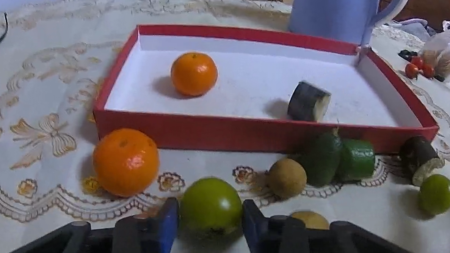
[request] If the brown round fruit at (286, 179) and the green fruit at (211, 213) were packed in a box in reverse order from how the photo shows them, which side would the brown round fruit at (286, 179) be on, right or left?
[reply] Left
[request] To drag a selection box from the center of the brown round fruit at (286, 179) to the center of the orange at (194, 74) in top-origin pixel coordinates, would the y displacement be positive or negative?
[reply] Negative
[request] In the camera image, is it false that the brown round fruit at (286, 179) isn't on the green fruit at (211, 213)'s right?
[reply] Yes
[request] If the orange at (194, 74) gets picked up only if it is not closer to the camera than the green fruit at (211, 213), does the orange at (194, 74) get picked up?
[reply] Yes
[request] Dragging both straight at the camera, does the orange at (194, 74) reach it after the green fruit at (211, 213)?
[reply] Yes
